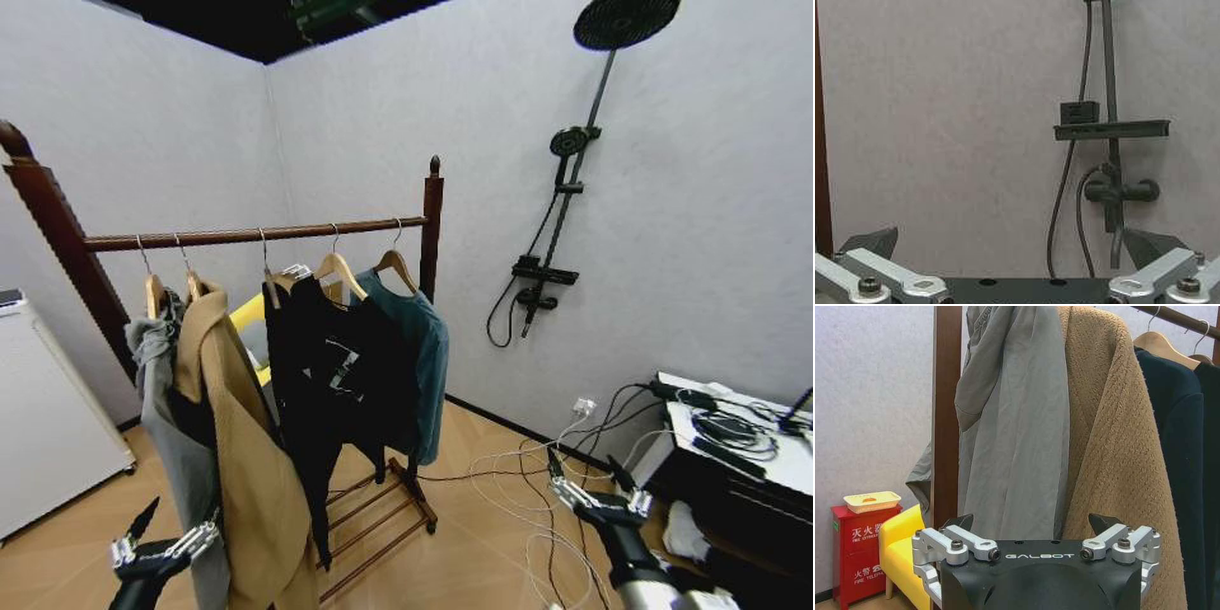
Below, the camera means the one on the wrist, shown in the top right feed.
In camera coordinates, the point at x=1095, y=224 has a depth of 1356 millimeters.
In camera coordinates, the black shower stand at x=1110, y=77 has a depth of 1260 millimeters.
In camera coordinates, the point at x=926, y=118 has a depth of 1591 millimeters.
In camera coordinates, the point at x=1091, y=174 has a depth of 1332 millimeters.
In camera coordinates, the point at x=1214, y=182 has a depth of 1229 millimeters.
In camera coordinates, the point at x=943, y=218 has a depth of 1582 millimeters.
